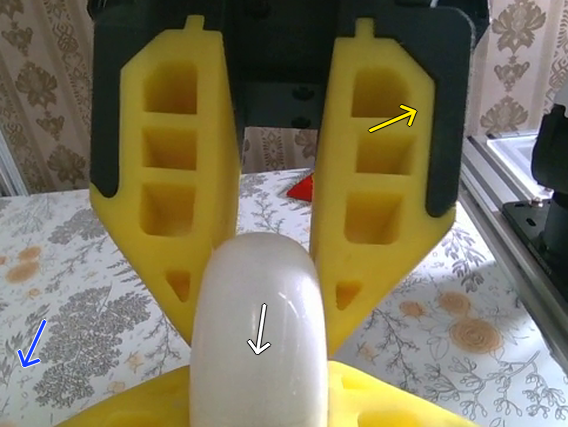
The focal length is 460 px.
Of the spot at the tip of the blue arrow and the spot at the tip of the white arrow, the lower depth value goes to the spot at the tip of the white arrow.
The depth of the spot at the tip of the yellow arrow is 3.5 in.
